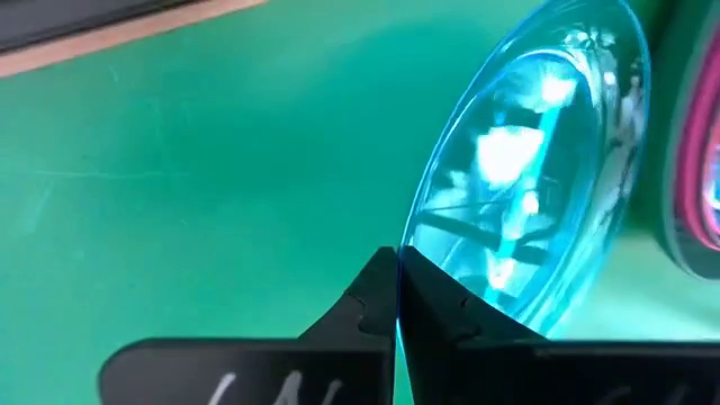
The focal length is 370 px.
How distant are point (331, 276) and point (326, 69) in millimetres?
84

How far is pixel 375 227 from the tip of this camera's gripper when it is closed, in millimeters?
50

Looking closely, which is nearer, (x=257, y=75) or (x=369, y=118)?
(x=257, y=75)

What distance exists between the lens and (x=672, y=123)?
175 mm

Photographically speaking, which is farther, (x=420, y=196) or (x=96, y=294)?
(x=420, y=196)

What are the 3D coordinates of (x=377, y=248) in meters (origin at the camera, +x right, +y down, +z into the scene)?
(0.006, 0.019, 0.162)

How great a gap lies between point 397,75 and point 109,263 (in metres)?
0.12

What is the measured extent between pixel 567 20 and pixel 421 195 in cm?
9.9

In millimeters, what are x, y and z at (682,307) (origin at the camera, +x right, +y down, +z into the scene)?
(267, 85, 302)

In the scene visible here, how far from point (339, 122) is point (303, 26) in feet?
0.11

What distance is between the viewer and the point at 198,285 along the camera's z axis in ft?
0.45

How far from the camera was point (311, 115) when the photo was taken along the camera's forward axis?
0.13 m

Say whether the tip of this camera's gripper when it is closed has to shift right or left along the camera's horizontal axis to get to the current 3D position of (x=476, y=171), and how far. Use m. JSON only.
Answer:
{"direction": "right", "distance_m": 0.042}

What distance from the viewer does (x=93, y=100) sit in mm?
106

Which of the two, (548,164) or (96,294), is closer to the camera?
(96,294)

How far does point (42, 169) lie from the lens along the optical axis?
106mm

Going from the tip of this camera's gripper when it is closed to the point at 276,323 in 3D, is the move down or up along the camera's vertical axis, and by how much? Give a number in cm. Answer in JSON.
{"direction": "down", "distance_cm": 3.1}

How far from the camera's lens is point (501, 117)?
0.531 ft

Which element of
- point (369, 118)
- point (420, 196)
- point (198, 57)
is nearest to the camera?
point (198, 57)

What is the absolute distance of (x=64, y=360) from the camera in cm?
12.7

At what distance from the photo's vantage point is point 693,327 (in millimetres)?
324

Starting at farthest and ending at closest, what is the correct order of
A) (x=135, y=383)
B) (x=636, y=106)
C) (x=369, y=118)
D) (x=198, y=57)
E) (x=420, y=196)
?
1. (x=636, y=106)
2. (x=420, y=196)
3. (x=369, y=118)
4. (x=198, y=57)
5. (x=135, y=383)

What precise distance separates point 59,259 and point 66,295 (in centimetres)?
1.3

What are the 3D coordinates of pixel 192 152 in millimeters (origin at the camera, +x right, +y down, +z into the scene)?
(-56, -18, 120)

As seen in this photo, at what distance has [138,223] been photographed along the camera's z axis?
121 millimetres

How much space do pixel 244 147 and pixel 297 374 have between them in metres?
0.10

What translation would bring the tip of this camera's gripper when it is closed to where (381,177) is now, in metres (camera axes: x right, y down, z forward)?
(-0.002, -0.031, 0.042)
